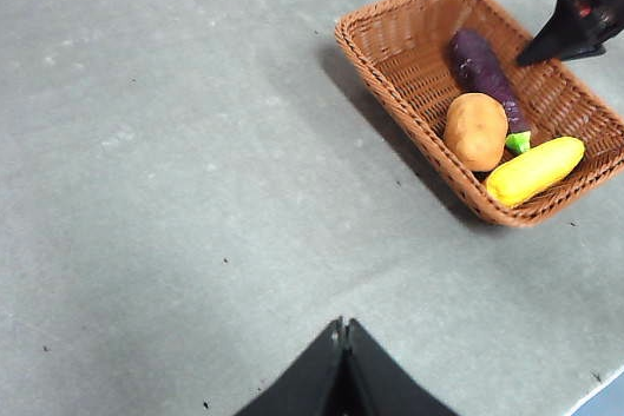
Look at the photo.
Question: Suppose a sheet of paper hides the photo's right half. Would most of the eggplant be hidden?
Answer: yes

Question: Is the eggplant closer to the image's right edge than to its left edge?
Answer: yes

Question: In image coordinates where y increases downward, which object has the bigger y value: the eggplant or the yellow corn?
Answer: the yellow corn

